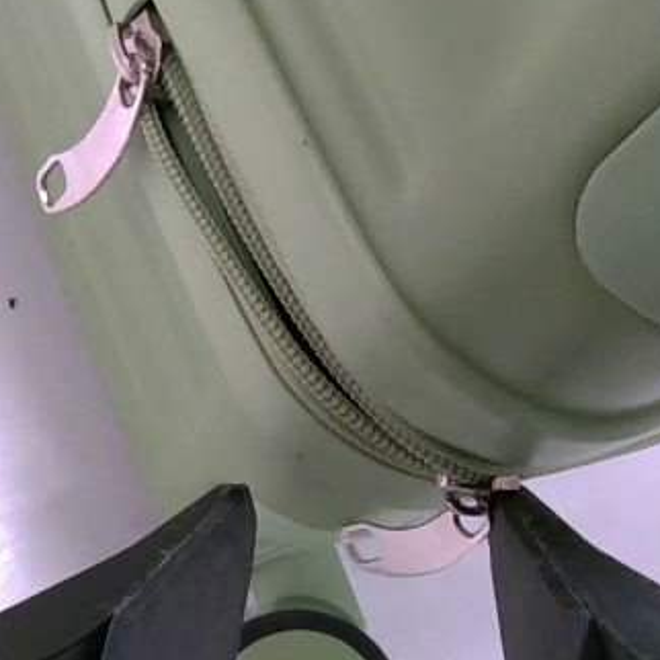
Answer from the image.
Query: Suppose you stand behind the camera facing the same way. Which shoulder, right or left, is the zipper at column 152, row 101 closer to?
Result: left
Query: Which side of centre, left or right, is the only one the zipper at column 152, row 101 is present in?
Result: left
